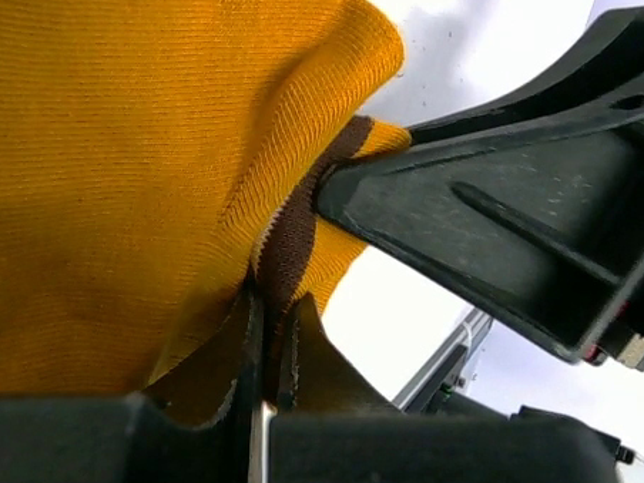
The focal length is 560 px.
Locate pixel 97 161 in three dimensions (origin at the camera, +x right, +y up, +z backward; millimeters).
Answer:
(-41, 14, -99)

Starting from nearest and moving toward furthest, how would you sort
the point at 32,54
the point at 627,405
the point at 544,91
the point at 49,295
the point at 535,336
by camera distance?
1. the point at 32,54
2. the point at 49,295
3. the point at 535,336
4. the point at 544,91
5. the point at 627,405

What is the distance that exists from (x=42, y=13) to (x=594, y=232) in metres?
0.137

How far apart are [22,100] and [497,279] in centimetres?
12.0

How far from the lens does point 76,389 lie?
11.9 cm

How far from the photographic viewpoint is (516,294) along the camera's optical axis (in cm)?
15.3

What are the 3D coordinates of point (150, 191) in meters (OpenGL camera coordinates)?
(-0.035, 0.010, -0.113)

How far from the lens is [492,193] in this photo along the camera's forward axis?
143 millimetres

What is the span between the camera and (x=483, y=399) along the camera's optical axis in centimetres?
77.1

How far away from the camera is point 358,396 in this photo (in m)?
0.079

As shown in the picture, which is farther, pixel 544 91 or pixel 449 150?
pixel 544 91

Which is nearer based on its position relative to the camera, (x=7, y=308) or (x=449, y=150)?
(x=7, y=308)

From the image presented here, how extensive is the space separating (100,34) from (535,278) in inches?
4.77

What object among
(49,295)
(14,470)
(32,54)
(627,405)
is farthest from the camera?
(627,405)

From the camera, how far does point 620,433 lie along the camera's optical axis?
0.694m

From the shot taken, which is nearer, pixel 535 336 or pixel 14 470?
pixel 14 470

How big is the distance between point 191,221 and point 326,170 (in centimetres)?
3.9

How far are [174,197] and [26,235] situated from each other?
0.033 m

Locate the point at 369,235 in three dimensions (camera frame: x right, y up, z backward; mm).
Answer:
(12, 2, -143)

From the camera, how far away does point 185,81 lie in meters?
0.109

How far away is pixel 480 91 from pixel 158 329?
249mm

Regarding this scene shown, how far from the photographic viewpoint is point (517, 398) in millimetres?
750

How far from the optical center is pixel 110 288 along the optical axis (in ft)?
0.378
